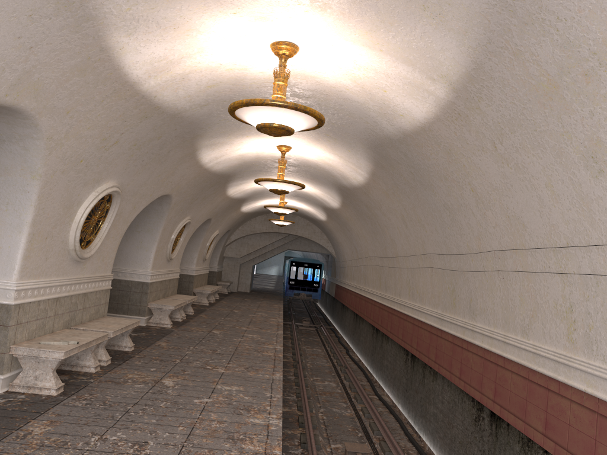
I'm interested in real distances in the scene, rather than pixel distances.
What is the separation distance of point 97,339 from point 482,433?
5137 mm

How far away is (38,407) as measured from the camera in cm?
546

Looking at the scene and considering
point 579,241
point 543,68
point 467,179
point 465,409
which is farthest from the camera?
point 465,409

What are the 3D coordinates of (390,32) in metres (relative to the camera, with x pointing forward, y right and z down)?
(4.60, 0.76, -1.71)

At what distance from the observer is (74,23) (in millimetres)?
4128

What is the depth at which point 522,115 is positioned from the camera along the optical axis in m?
4.32

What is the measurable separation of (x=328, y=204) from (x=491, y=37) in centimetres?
1231

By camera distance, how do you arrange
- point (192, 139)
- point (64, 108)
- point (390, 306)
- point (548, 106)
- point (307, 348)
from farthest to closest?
point (307, 348) > point (390, 306) > point (192, 139) > point (64, 108) > point (548, 106)

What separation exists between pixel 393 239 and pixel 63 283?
6.72 m

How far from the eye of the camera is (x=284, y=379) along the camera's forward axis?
1256 centimetres

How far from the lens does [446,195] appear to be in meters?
7.05

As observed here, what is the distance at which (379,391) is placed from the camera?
12.3 metres

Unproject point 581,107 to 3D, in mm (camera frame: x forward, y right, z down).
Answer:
(3636, 1921, -830)

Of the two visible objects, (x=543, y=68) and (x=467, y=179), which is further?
(x=467, y=179)

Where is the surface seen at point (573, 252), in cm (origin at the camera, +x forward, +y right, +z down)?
(452, 232, 22)

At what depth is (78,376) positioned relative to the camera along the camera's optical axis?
6846 millimetres

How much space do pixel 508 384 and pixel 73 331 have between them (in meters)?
5.63

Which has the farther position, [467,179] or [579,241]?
[467,179]

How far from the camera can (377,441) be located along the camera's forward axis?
28.6ft

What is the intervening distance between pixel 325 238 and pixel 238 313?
896cm

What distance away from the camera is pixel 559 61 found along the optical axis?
352 centimetres

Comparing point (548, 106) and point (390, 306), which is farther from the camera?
point (390, 306)

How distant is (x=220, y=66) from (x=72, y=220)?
2908 millimetres
